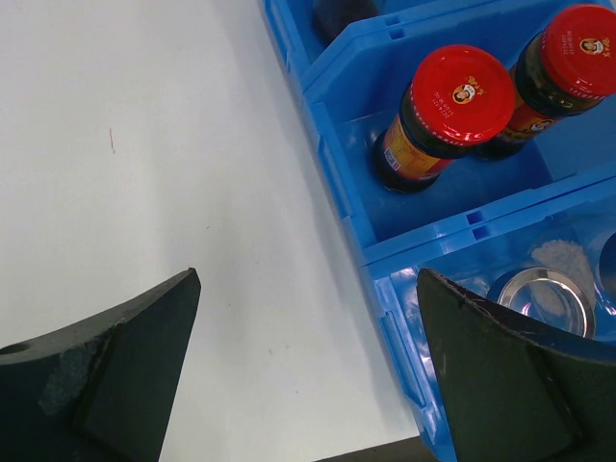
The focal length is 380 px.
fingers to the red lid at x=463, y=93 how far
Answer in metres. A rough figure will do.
Approximately 0.17m.

